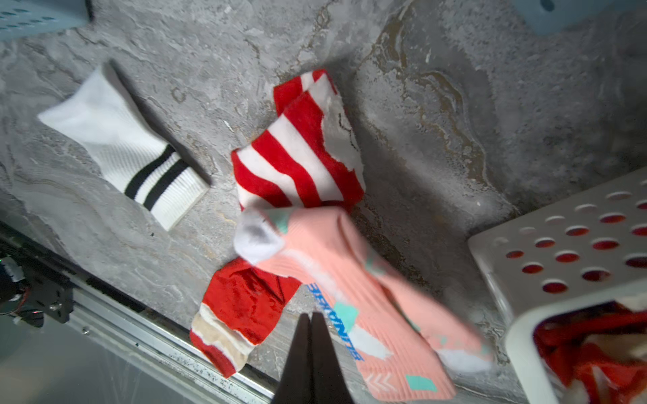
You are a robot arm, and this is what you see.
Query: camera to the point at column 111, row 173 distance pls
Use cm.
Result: Approximately 21.2 centimetres
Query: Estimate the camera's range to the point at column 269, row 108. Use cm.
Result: Approximately 18.4 centimetres
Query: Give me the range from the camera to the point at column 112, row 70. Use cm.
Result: Approximately 20.4 centimetres
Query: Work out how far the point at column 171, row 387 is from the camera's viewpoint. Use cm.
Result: Approximately 30.7 centimetres
